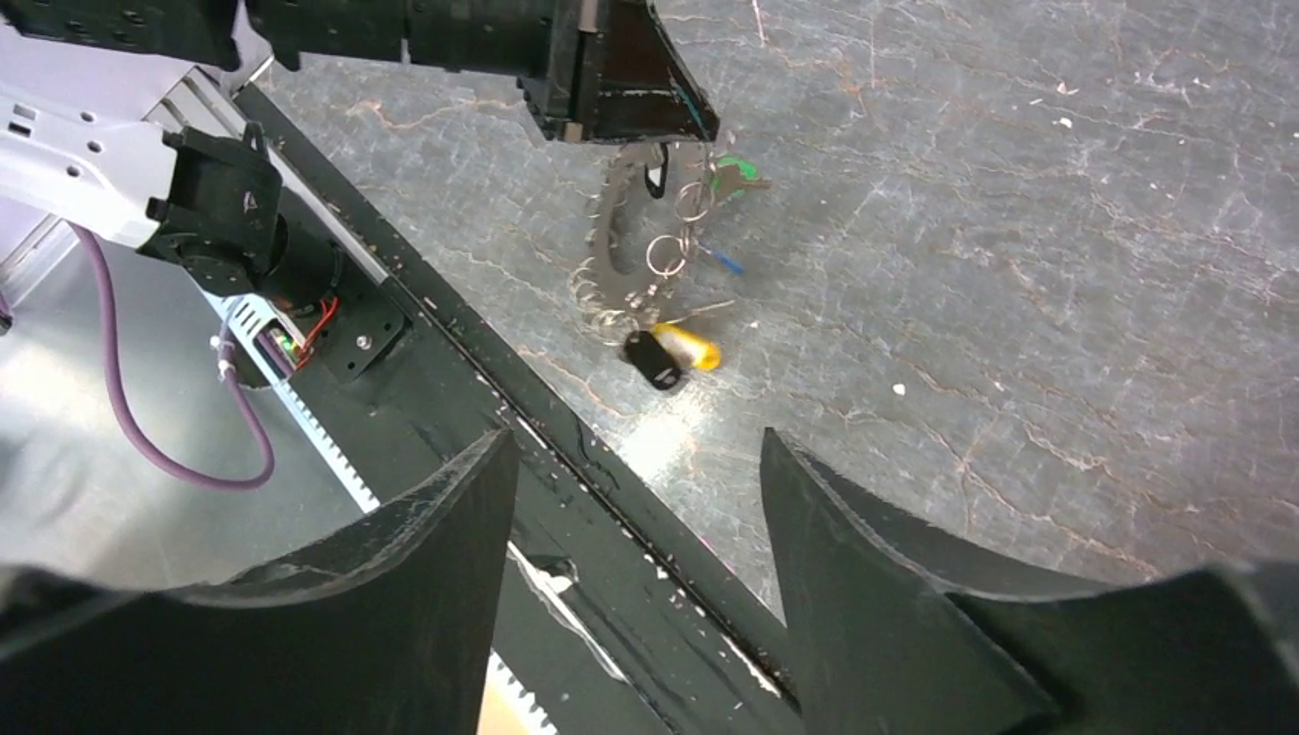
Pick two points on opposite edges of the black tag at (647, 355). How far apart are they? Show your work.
Physical size ≈ 4.5 cm
Edges: (628, 336), (676, 384)
Size in pixels = √((676 − 628)² + (384 − 336)²) = 68 px
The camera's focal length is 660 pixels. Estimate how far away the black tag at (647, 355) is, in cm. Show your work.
Depth = focal length × physical size / size in pixels = 660 × 4.5 / 68 = 43.7 cm
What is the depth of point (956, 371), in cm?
39.2
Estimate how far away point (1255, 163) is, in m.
0.380
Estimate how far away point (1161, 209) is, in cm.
38.6
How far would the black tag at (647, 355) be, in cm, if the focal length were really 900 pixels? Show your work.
Depth = focal length × physical size / size in pixels = 900 × 4.5 / 68 = 59.6 cm
